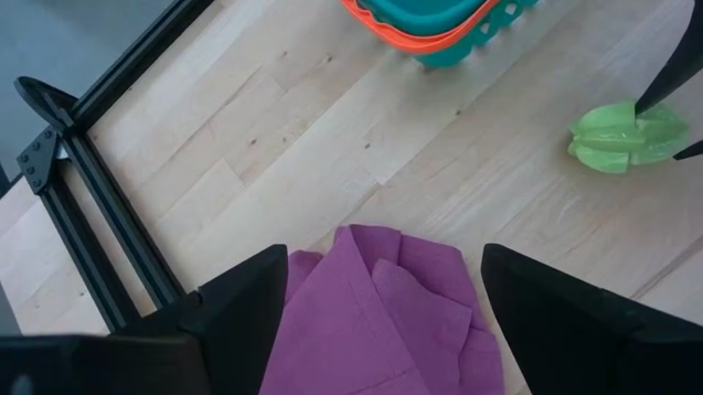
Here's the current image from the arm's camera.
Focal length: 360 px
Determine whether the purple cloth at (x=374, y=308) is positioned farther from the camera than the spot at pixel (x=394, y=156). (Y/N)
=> N
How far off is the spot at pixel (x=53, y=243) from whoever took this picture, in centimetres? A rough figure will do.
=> 41
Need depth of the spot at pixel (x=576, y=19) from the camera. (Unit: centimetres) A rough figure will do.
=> 30
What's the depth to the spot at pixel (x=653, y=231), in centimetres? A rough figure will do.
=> 26
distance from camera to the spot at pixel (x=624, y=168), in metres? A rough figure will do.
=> 0.24
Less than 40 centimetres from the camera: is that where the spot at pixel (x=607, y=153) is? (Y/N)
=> Y
